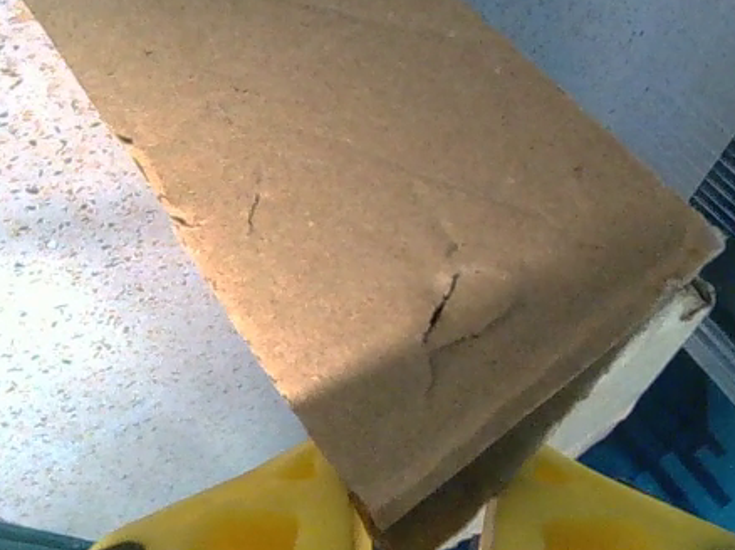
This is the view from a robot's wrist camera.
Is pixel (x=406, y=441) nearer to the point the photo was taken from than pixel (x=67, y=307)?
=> Yes
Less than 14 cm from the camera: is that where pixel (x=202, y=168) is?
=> Yes
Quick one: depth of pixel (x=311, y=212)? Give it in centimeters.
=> 8.3 cm
